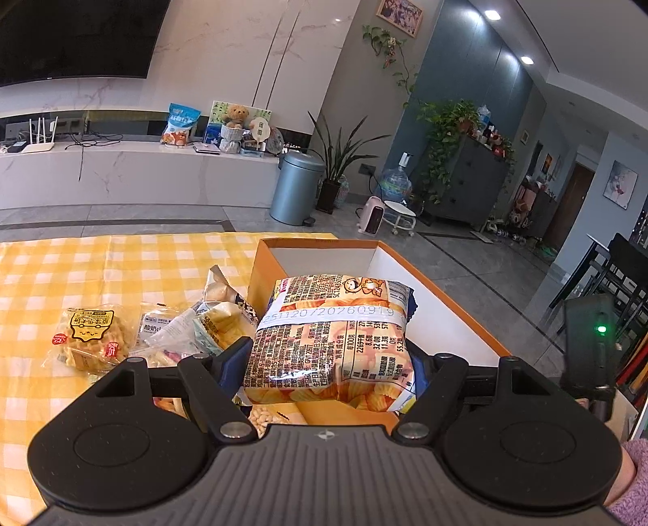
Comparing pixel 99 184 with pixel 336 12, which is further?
pixel 336 12

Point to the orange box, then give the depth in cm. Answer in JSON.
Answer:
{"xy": [320, 244], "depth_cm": 40.3}

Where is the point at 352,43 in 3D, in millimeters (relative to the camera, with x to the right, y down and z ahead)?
(176, -1490, 1594)

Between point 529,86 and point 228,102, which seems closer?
point 228,102

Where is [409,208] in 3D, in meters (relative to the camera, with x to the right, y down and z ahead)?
(0.605, -0.434, 2.128)

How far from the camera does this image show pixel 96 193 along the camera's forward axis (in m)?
1.172

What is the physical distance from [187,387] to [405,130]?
2.461m

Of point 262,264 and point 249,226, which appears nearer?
point 262,264

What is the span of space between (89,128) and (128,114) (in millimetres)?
254

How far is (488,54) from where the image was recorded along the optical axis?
203.8cm

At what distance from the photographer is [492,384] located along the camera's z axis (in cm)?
8.7

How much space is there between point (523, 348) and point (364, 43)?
6.914ft

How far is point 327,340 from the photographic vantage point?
132 millimetres

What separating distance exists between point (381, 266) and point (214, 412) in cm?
42.0

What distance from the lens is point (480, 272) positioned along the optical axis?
1981 mm

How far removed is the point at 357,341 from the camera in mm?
128

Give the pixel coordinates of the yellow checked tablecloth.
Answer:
(61, 267)

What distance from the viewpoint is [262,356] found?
0.426ft

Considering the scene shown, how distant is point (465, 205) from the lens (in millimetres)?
2626

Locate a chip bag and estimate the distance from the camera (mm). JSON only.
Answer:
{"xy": [332, 344], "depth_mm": 130}
